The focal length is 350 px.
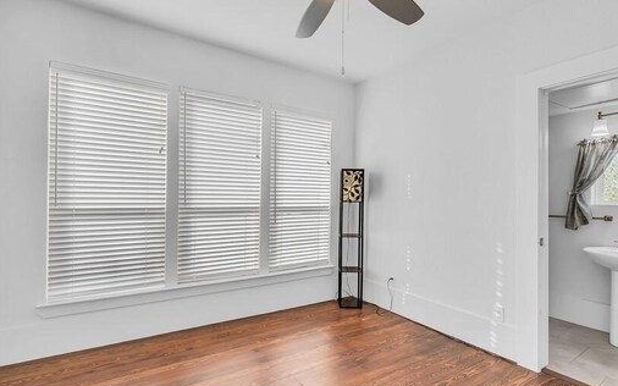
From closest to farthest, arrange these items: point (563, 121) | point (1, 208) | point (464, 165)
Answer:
point (1, 208) → point (464, 165) → point (563, 121)

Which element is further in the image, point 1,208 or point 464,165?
point 464,165

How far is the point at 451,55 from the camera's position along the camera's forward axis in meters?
3.26

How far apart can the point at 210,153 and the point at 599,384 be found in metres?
3.53

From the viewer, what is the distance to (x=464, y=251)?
3.08 m

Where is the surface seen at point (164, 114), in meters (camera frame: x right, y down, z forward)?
(-1.28, -0.69, 3.17)

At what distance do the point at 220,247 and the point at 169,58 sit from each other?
5.88ft

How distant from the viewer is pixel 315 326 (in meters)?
3.35

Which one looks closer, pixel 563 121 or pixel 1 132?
pixel 1 132

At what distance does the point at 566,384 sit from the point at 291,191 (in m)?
2.85

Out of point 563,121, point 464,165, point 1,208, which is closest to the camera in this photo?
point 1,208

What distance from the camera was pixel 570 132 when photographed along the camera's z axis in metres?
3.60

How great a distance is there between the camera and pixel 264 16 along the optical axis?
2.88 meters

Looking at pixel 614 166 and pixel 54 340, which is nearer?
pixel 54 340

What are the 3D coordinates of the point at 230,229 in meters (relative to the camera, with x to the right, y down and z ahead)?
(-0.78, 0.36, 3.51)

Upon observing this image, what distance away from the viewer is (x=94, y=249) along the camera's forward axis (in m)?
2.84

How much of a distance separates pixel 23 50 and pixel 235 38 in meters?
1.59

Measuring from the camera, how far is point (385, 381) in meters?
2.34

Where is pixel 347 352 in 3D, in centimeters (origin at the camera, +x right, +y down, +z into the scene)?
(31, 129, 280)

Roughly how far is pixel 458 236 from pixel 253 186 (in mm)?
2043

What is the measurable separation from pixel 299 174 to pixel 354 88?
1355 millimetres

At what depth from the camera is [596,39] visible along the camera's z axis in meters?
2.29

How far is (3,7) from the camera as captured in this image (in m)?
2.58
